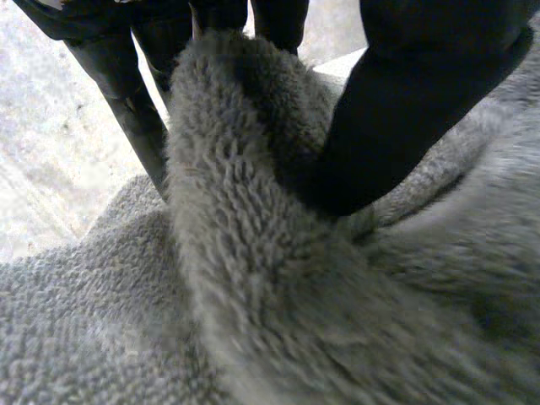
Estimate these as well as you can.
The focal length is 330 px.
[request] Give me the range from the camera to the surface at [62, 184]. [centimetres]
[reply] About 50.5 cm.
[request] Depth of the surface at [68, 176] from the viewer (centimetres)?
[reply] 51.1 cm, roughly.
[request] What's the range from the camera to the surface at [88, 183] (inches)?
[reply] The surface at [88, 183] sits about 20.8 in away.
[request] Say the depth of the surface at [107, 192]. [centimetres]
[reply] That's 54.9 cm.
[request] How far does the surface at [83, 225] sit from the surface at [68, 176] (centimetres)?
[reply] They're about 8.0 cm apart.
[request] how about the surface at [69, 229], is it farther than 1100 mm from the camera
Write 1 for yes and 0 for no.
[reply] 0
